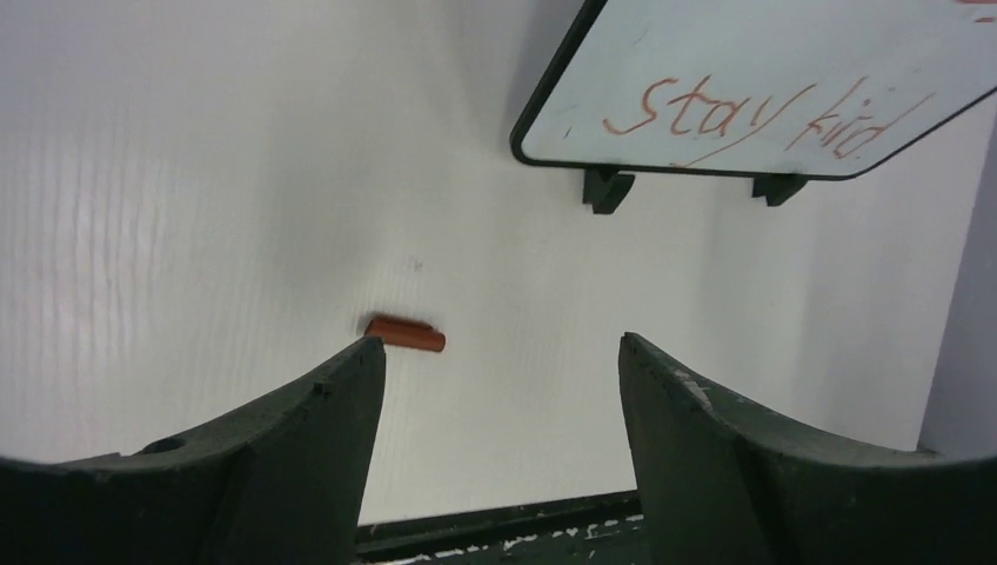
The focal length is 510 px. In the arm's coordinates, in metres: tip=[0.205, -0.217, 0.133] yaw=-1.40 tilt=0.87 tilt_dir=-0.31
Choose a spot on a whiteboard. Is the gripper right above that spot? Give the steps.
Whiteboard: at (715, 87)
Spot straight below the gripper: (386, 292)
Gap right in the picture ≈ 0.132 m
Gap up in the picture ≈ 0.095 m
Picture right, in the arm's axes = (cos(yaw), sin(yaw)) = (cos(-1.40), sin(-1.40)) = (0.170, -0.985)
Picture up, in the arm's axes = (-sin(yaw), cos(yaw)) = (0.985, 0.170)
Move = gap right · picture right + gap up · picture up = 0.132 · (0.170, -0.985) + 0.095 · (0.985, 0.170) = (0.116, -0.114) m
New position = tip + move = (0.205, -0.217) + (0.116, -0.114) = (0.321, -0.331) m
Distance to move = √(0.116² + (-0.114)²) = 0.163 m
Lined up (within 0.02 m)? 0.163 ≥ 0.02, so no
